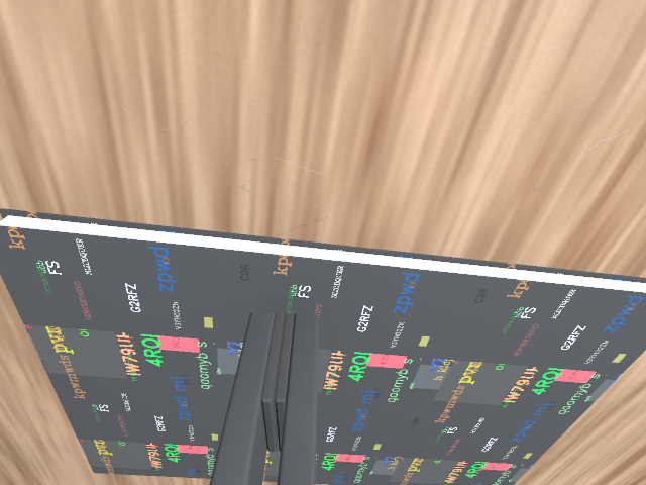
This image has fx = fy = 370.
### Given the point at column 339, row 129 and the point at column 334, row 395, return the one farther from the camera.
the point at column 334, row 395

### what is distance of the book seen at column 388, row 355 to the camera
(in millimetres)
Roughly 129 mm.

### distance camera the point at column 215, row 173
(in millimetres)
99 mm, roughly.

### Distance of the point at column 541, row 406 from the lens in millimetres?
It's 148 mm away.

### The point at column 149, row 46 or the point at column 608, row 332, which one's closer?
That would be the point at column 149, row 46.

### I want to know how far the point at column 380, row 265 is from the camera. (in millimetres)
107 mm.

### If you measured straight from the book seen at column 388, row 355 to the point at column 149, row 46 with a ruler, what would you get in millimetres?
approx 113 mm

